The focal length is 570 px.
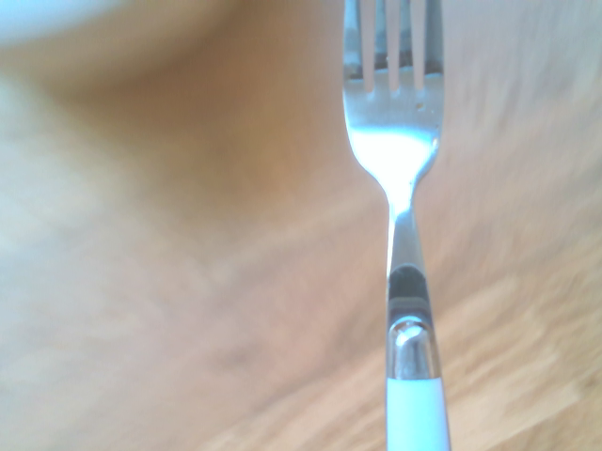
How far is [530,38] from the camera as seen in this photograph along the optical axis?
7.73 inches

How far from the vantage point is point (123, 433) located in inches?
8.11

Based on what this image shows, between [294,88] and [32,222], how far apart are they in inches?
3.93

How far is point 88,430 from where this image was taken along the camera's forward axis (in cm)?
20.5

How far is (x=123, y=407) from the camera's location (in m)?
0.205

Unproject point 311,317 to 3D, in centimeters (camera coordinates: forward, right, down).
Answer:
(20.9, 0.4, 3.6)

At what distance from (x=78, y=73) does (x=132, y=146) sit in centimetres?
2.8

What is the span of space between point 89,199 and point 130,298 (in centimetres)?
3.7

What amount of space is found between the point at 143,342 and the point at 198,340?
19 millimetres

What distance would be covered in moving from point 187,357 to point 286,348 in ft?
0.117

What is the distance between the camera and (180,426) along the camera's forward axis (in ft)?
0.683

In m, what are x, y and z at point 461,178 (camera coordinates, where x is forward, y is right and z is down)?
(0.207, 0.057, -0.015)

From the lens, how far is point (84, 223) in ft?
0.648

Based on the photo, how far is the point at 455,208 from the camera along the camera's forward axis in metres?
0.208

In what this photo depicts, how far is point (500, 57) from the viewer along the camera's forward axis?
0.646ft

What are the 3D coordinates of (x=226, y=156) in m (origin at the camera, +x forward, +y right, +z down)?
(0.201, -0.027, -0.022)

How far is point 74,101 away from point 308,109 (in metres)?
0.077

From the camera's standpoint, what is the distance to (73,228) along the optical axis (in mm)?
197
